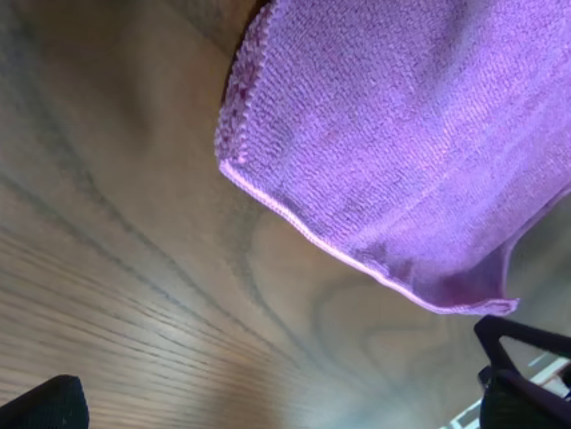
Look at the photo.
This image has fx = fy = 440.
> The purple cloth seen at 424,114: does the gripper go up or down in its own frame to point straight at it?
up
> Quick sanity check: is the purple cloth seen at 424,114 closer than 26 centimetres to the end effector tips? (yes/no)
yes
